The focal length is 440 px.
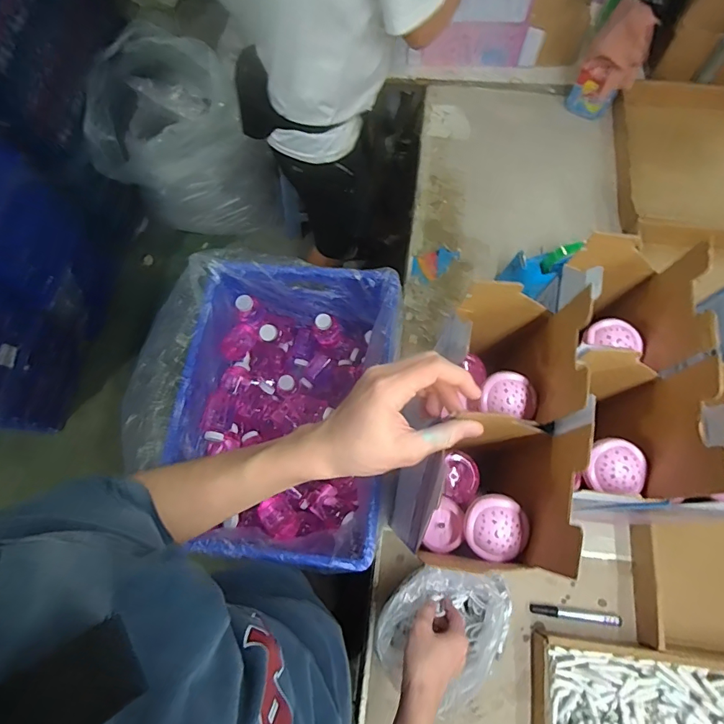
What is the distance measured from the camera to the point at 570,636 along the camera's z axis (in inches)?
27.21

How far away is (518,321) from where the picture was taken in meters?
0.444

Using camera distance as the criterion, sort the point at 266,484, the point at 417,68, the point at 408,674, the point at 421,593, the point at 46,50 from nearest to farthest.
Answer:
the point at 266,484 → the point at 408,674 → the point at 421,593 → the point at 417,68 → the point at 46,50

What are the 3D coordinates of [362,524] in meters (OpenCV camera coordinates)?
(0.001, 0.245, 0.671)

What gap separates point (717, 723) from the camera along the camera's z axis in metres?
0.615

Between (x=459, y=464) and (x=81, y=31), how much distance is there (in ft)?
5.866

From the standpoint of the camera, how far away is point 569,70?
1.064 m

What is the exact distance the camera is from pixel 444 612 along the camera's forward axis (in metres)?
0.607

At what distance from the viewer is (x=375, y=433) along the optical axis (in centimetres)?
33.3

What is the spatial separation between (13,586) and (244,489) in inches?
7.43

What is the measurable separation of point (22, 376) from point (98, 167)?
2.401 ft

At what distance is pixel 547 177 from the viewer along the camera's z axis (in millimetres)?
990

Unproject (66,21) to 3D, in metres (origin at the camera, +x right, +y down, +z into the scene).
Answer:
(-0.900, -1.036, 1.351)

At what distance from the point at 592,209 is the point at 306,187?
2.216 ft

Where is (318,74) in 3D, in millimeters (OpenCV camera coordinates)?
(-82, -540, 834)

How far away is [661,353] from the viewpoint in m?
0.409

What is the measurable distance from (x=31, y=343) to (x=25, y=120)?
0.654m

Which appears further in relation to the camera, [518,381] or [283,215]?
[283,215]

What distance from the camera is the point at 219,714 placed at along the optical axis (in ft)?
0.718

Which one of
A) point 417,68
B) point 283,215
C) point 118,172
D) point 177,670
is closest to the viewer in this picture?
point 177,670

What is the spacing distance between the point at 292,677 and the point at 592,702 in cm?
53.3

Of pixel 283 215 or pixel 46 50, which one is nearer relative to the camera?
pixel 46 50

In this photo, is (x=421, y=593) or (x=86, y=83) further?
(x=86, y=83)
